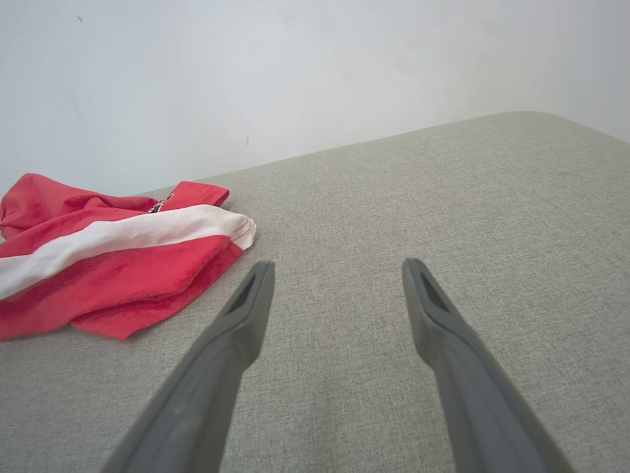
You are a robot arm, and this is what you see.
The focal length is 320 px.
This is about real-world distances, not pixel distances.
- direct distance pixel (264, 135)–pixel (201, 125): 11.7cm.
- pixel (27, 205) depth value: 31.0cm.
- line length pixel (27, 205) to pixel (583, 146): 54.9cm.
- pixel (264, 135) compared to pixel (502, 156), nearer: Pixel (502, 156).
- point-to-point distance pixel (502, 156)–pixel (276, 220): 24.2cm.
- measured depth of pixel (276, 220): 30.7cm.
